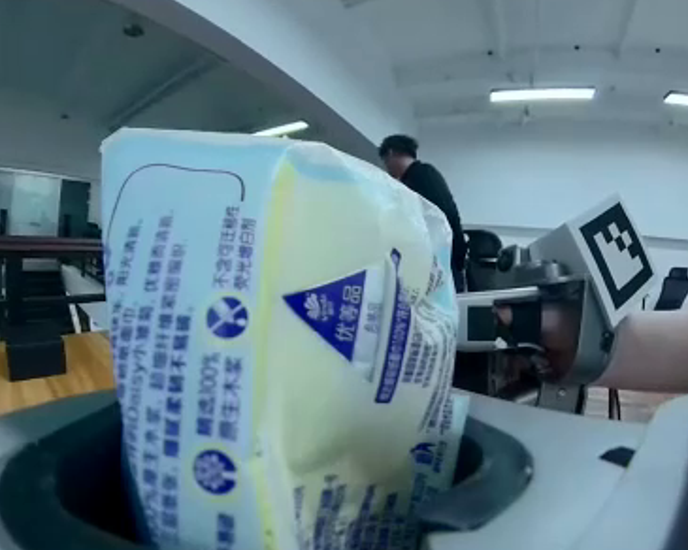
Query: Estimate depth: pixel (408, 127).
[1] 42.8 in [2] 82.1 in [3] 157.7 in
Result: [3] 157.7 in
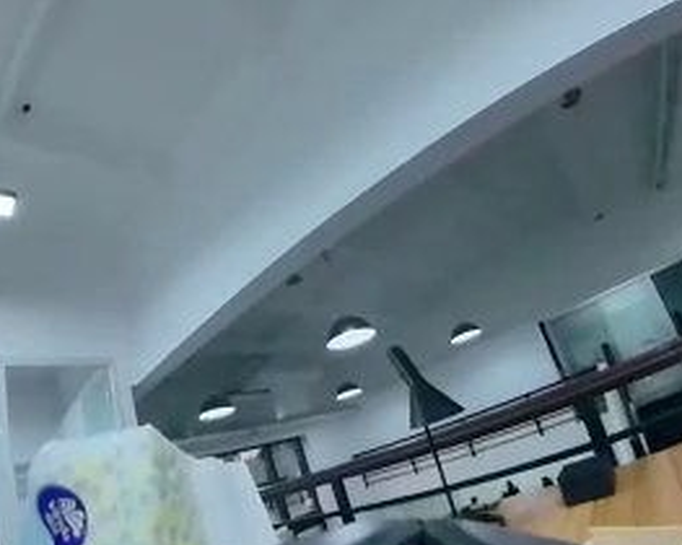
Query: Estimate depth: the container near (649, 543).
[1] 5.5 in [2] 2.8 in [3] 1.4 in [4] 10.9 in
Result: [4] 10.9 in
